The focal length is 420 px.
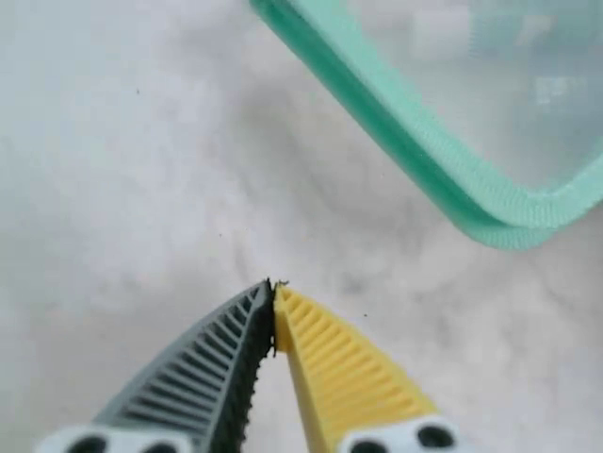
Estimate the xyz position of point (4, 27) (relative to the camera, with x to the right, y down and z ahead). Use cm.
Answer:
(-15.2, -10.2, 21.6)

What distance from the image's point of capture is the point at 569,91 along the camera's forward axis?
16.8 centimetres

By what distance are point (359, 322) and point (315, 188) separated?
5.6cm

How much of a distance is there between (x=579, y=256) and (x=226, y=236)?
5.26 inches

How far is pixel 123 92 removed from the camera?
19.8 centimetres

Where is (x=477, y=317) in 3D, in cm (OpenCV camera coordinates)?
(6.4, 3.3, 15.5)

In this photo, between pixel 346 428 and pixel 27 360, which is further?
pixel 27 360

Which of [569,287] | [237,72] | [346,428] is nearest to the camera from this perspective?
[346,428]

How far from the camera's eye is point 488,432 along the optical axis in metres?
0.15

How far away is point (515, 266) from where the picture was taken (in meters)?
0.16

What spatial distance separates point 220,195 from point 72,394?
0.10 m

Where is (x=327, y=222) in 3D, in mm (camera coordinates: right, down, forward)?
(11, -2, 170)

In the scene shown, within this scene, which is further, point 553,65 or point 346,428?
point 553,65

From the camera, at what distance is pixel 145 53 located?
0.20 metres

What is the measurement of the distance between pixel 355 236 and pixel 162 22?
0.14 meters

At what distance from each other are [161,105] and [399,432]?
0.17m

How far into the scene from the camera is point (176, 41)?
0.20 meters

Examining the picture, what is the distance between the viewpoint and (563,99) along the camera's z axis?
0.552ft

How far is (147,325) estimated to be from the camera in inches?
6.73

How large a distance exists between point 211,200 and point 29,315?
0.298 feet

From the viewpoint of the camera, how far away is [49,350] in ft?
0.57

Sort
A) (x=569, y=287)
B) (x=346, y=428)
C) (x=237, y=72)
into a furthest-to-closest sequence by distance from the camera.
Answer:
1. (x=237, y=72)
2. (x=569, y=287)
3. (x=346, y=428)
